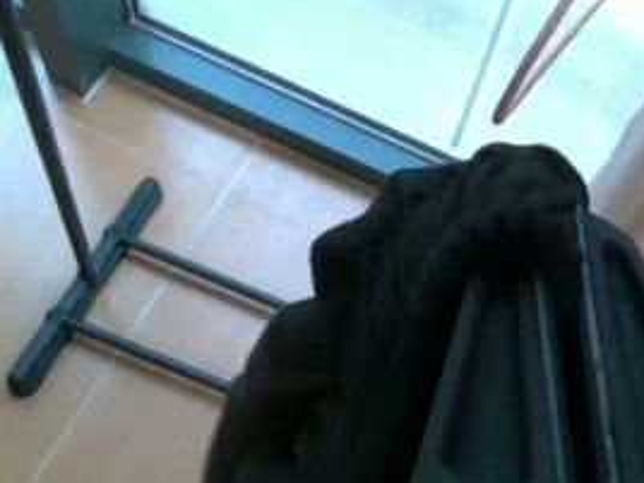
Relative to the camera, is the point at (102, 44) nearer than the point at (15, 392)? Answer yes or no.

no

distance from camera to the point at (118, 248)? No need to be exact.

4 feet

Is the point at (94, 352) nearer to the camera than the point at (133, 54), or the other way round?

the point at (94, 352)

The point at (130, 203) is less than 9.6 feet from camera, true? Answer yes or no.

yes

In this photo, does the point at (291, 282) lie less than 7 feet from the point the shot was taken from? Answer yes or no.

yes

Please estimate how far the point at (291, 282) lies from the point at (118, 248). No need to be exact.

1 foot

